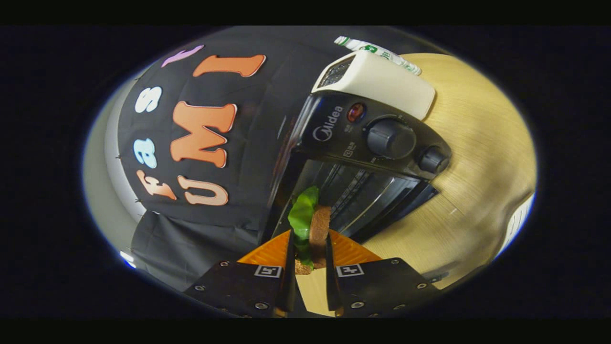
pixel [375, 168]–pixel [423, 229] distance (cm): 13.2
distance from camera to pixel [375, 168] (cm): 13.3
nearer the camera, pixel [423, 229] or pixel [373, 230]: pixel [423, 229]
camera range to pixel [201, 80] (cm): 36.4
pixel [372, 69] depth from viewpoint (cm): 13.0
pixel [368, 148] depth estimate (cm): 11.7
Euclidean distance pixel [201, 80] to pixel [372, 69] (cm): 60.9
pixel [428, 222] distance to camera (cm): 15.4
